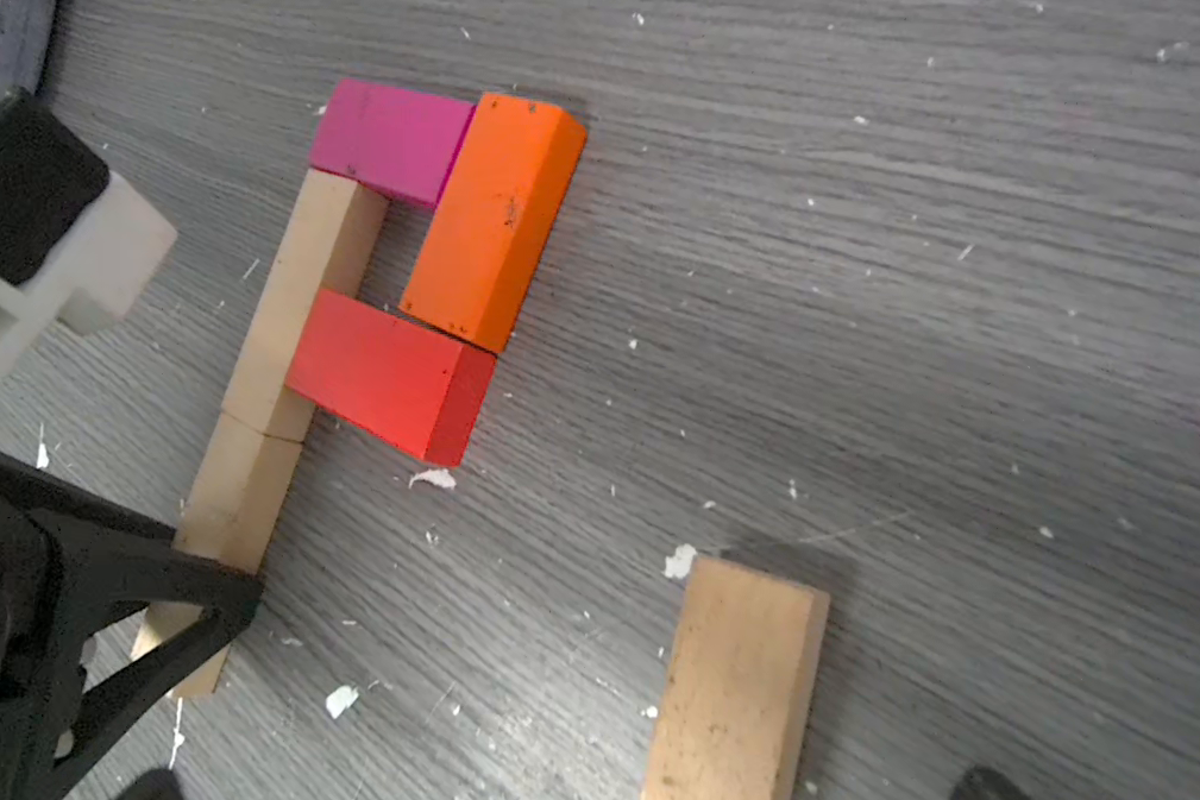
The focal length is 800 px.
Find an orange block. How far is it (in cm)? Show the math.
Location: (523, 138)
Edge pixels: (450, 333), (538, 102)
Size in the image = sqrt((538 - 450)^2 + (333 - 102)^2) = 247 px
Physical size ≈ 6.0 cm
Distance = focal length * physical size / size in the image = 800 * 6.0 / 247 = 19.4 cm
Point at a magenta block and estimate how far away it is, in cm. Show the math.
Location: (389, 138)
Edge pixels: (369, 188), (407, 91)
Size in the image = sqrt((407 - 369)^2 + (188 - 91)^2) = 104 px
Physical size ≈ 2.9 cm
Distance = focal length * physical size / size in the image = 800 * 2.9 / 104 = 22.3 cm
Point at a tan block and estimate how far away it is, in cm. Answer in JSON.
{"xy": [737, 692], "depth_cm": 14.7}
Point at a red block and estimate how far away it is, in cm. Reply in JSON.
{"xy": [381, 370], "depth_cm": 21.4}
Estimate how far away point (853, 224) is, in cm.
17.1
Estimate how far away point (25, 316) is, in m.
0.154
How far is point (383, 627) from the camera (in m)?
0.212
